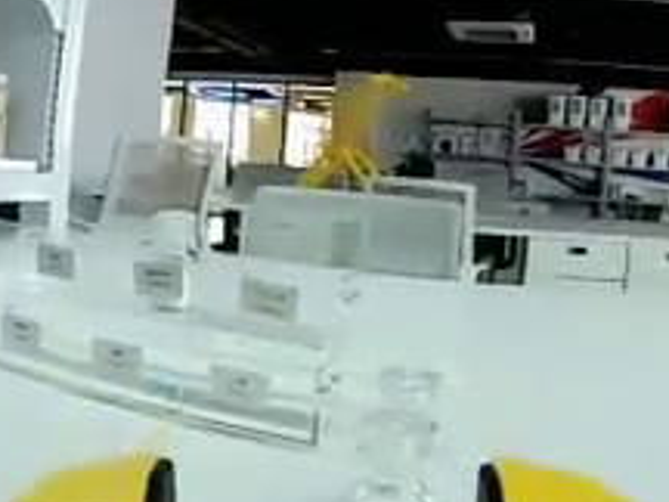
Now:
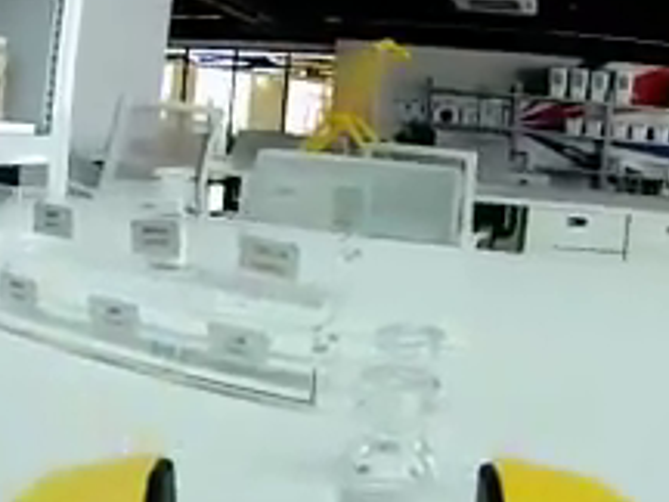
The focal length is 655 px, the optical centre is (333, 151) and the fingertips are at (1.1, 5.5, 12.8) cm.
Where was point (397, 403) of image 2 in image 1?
[397, 447]
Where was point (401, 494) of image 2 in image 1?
out of view
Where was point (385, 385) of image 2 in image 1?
[386, 430]
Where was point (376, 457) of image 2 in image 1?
[376, 499]
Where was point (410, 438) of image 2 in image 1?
[409, 481]
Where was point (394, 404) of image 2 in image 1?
[395, 448]
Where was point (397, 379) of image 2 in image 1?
[398, 424]
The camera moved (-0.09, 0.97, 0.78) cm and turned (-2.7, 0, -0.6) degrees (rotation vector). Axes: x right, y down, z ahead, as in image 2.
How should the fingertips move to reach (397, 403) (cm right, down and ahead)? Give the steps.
Same point in image 1: (397, 447)
Lens distortion: too large to triangulate
Estimated depth ≈ 28.4 cm
Right of the camera ≈ 2.9 cm
Down from the camera ≈ 11.5 cm
Offset = (right, down, depth) - fingertips = (2.9, 11.5, 28.4) - (1.1, 5.5, 12.8) = (1.8, 6.0, 15.6) cm
If I closed now, would that point be between the fingertips? no
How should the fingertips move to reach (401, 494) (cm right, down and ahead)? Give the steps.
Same point in image 1: out of view, so can't triangulate
Estimated depth ≈ 27.2 cm
Right of the camera ≈ 3.1 cm
Down from the camera ≈ 15.8 cm
Offset = (right, down, depth) - fingertips = (3.1, 15.8, 27.2) - (1.1, 5.5, 12.8) = (2.0, 10.3, 14.4) cm
If I closed now, would that point be between the fingertips? no
